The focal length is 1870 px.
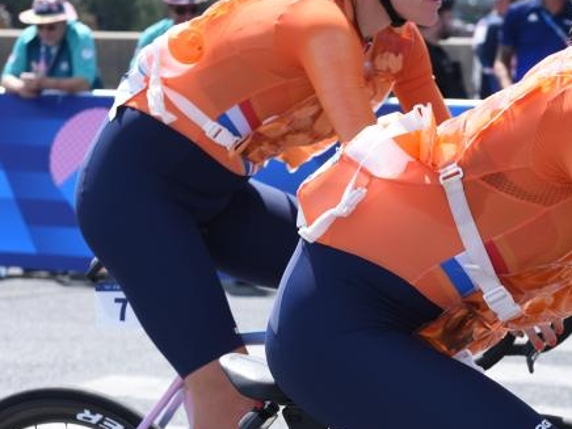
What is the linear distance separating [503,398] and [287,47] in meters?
1.35

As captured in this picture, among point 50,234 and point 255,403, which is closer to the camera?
point 255,403

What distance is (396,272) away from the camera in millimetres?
3424

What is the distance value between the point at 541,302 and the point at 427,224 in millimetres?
300

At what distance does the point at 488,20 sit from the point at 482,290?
10924 mm

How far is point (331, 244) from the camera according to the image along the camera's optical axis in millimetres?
3492

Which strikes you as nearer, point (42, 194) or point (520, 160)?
point (520, 160)

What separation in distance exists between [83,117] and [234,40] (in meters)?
8.35

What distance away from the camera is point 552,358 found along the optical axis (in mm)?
9909

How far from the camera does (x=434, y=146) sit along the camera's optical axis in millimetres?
3474

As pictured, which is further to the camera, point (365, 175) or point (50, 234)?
point (50, 234)

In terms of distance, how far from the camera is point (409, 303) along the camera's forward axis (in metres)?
3.47

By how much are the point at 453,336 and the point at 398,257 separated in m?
0.27

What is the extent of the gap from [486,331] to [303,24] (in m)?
1.08

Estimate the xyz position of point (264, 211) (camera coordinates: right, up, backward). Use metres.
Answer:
(-0.06, 0.01, -4.80)

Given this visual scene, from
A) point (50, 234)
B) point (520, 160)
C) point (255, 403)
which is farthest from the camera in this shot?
point (50, 234)

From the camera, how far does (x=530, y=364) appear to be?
4.42 m

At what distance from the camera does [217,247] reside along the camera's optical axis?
15.7 feet

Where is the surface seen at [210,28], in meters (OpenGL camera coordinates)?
(-0.19, 0.46, -4.63)

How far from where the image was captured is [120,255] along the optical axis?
4.57m

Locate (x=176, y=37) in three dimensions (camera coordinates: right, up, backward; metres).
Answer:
(-0.27, 0.44, -4.70)

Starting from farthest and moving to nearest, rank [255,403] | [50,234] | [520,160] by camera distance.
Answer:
1. [50,234]
2. [255,403]
3. [520,160]

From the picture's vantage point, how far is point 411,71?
15.7ft
